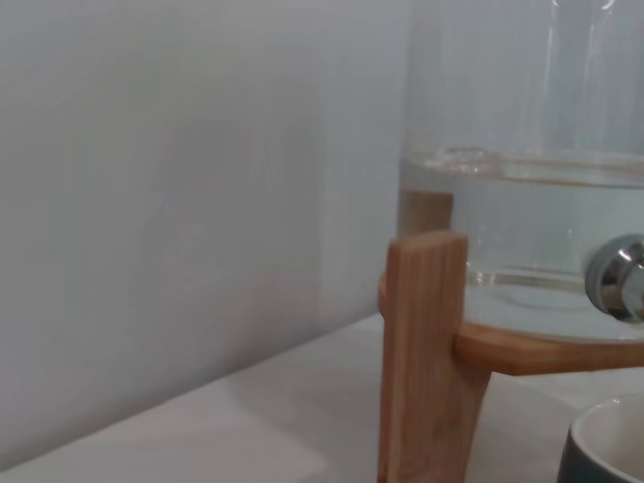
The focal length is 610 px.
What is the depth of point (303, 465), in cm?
33.3
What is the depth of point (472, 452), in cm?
35.0
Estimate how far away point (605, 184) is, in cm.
23.7
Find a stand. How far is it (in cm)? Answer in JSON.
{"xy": [422, 353], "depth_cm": 24.4}
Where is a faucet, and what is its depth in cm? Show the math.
Location: (621, 277)
Endpoints: (613, 239), (613, 316)
Size in the image = 316 - 239 = 77 px
Physical size: about 2.9 cm
Distance = focal length * physical size / size in the image = 610 * 2.9 / 77 = 23.0 cm
